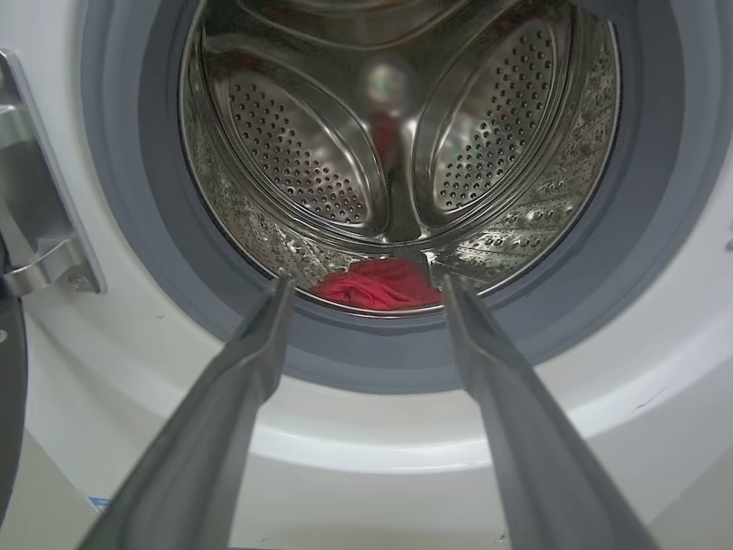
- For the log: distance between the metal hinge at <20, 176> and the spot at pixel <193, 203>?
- 98 mm
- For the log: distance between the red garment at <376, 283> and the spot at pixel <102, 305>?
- 220 mm
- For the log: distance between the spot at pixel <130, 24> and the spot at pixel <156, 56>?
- 20 mm
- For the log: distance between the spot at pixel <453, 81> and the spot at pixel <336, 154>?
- 203 mm
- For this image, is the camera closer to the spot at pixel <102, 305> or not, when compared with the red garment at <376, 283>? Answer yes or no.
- yes
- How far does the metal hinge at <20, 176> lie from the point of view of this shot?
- 201 mm
